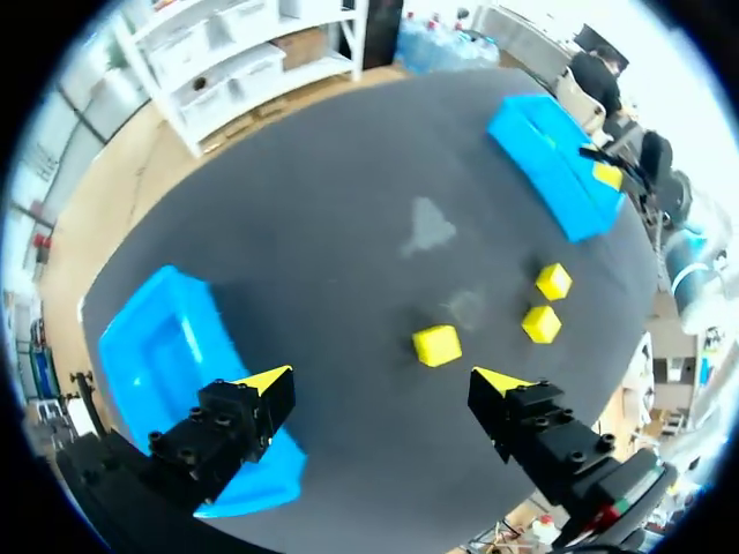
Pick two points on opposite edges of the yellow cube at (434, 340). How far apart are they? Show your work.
Actual size ~ 3.6 cm
Endpoints: (430, 326), (443, 364)
Apparent size = sqrt((443 - 430)**2 + (364 - 326)**2) = 40 px
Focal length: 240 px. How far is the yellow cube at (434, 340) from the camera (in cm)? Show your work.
Distance = focal length * actual size / apparent size = 240 * 3.6 / 40 = 21.6 cm
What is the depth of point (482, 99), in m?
0.323
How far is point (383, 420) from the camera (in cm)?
21.6
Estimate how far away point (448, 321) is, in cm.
24.2
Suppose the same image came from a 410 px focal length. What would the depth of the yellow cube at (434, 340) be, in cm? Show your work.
Distance = focal length * actual size / apparent size = 410 * 3.6 / 40 = 36.9 cm
